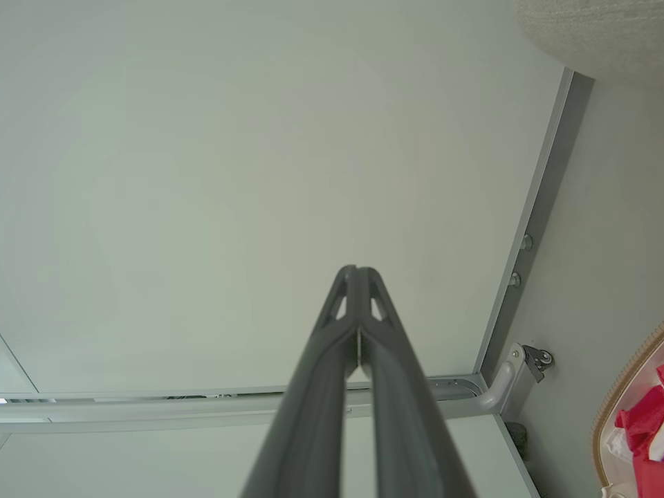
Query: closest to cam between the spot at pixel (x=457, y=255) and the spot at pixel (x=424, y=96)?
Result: the spot at pixel (x=424, y=96)
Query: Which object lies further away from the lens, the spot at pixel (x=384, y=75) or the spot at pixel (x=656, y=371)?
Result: the spot at pixel (x=384, y=75)
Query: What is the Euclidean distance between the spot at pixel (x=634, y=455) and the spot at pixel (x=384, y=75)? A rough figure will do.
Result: approximately 24 in
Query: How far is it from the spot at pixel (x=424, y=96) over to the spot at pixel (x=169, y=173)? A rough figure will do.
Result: approximately 18 in
